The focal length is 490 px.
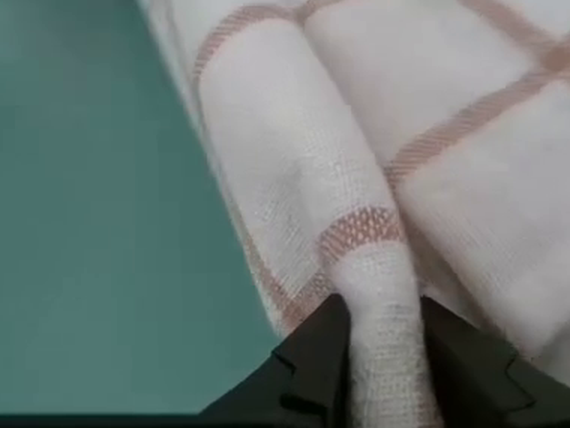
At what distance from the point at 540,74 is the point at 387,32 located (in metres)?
0.05

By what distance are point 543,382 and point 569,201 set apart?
72 mm

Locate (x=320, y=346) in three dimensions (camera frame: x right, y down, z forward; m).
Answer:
(0.006, 0.021, 0.077)

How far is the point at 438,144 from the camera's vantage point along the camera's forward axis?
5.38 inches

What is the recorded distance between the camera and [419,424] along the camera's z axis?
7.8 centimetres

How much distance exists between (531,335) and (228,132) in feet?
0.29

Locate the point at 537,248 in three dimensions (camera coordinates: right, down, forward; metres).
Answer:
(0.063, 0.009, 0.114)

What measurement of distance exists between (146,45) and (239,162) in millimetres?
121

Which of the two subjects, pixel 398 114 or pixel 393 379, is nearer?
pixel 393 379

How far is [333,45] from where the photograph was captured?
16.8 cm

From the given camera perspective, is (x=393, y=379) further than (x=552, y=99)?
No

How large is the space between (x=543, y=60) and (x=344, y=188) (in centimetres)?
8.5

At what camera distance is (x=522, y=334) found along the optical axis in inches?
4.18

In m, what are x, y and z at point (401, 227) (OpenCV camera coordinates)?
(0.025, 0.003, 0.102)

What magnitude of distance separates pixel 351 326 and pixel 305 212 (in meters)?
0.03

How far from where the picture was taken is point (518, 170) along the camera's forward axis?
0.13m

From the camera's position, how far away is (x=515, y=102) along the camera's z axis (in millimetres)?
137

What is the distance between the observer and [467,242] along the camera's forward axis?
0.12 metres

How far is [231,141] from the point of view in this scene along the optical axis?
12.9cm

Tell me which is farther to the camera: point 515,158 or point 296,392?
point 515,158

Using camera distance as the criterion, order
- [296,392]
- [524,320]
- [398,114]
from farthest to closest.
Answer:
[398,114], [524,320], [296,392]

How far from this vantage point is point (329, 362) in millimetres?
72

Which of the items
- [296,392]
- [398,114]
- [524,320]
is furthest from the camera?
[398,114]
